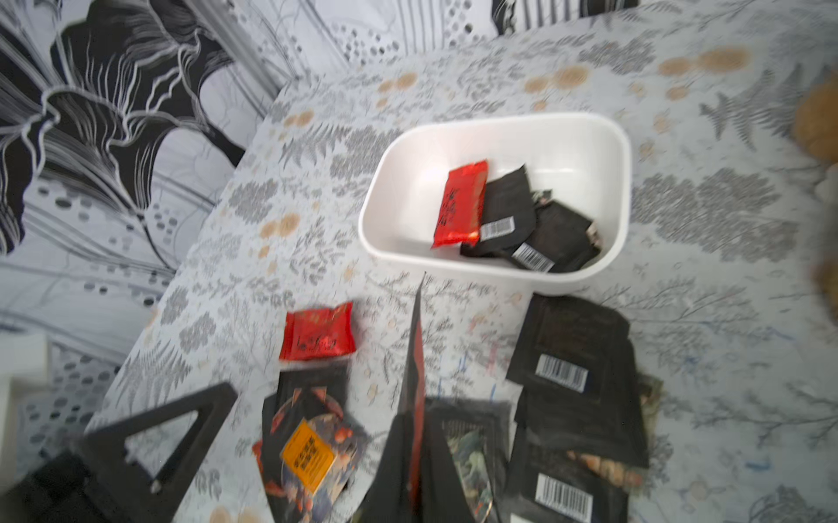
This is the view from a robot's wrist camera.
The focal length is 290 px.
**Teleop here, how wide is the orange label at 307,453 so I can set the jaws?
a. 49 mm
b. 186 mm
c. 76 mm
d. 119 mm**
a

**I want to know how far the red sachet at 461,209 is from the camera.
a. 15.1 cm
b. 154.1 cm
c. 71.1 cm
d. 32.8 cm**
d

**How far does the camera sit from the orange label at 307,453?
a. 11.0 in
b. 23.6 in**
a

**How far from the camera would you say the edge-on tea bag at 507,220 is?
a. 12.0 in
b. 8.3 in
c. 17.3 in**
a

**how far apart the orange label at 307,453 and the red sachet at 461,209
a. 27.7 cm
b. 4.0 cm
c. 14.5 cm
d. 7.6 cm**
a

